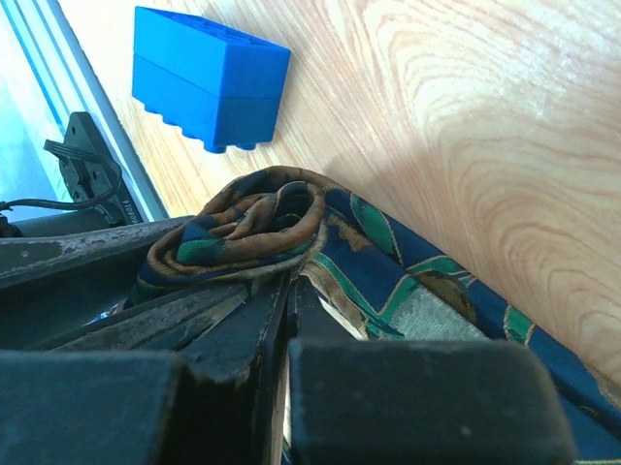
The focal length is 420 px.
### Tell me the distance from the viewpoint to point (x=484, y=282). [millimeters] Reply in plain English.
In camera coordinates, point (x=484, y=282) has a depth of 132 millimeters.

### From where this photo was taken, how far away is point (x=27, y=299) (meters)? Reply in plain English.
In camera coordinates, point (x=27, y=299) has a depth of 0.085 meters.

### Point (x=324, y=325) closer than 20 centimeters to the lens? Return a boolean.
true

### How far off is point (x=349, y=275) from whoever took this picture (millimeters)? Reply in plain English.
Along the camera's viewing axis, point (x=349, y=275) is 154 millimeters out.

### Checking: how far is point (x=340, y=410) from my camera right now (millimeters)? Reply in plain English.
The depth of point (x=340, y=410) is 30 millimeters.

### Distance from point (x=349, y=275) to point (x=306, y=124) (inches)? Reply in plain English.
Between point (x=306, y=124) and point (x=349, y=275), the distance is 2.5 inches.

